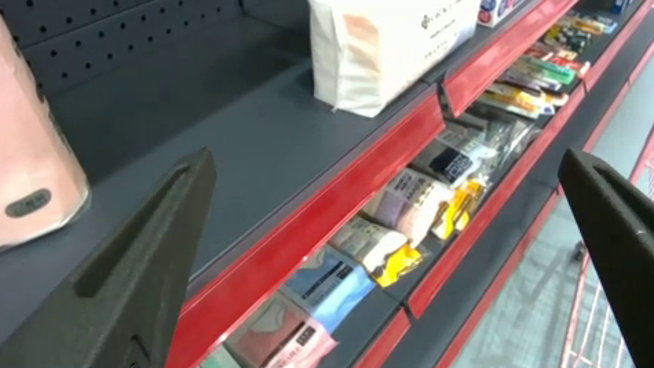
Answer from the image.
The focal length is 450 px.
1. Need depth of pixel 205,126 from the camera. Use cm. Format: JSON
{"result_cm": 42.6}
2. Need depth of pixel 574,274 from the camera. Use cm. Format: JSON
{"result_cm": 138.0}
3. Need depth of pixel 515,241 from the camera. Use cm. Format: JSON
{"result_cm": 130.3}
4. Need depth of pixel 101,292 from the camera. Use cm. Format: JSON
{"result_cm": 8.2}
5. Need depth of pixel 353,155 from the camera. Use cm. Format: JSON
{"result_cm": 37.9}
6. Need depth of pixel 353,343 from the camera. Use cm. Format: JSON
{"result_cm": 71.3}
